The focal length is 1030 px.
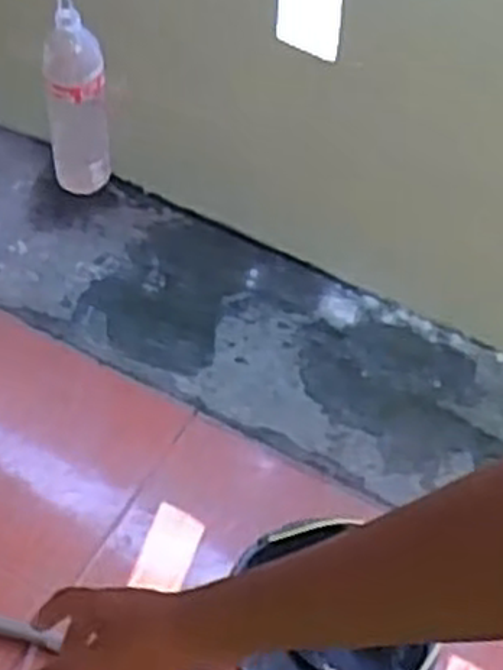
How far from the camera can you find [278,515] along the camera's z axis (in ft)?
5.42

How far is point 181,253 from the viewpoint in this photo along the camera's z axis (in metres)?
1.91

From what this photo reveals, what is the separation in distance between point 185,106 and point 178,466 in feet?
1.96

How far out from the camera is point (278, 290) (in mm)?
1887

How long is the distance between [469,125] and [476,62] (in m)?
0.11

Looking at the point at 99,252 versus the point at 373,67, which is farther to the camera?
the point at 99,252

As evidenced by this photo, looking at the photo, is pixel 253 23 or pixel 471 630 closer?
pixel 471 630

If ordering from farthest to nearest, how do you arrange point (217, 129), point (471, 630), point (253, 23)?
1. point (217, 129)
2. point (253, 23)
3. point (471, 630)

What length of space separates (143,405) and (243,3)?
0.69 metres

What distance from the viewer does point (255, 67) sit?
5.178ft

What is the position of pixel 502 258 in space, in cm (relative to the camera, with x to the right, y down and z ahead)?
(41.1, -12.6, 172.1)

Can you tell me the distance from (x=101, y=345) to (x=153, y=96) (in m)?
0.43

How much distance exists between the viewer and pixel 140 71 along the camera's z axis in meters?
1.70

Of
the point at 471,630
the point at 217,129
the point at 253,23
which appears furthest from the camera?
the point at 217,129

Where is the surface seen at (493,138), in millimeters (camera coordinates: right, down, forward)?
(360, -293, 1565)

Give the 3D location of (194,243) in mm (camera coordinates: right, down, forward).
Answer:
(-107, -170, 1922)

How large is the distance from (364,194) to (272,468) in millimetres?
476

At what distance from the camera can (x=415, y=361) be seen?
5.960 feet

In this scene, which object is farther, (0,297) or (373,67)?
(0,297)

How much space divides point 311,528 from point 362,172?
0.61m

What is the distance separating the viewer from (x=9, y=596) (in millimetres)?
1529

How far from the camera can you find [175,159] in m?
1.84

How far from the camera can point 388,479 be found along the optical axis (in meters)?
1.66
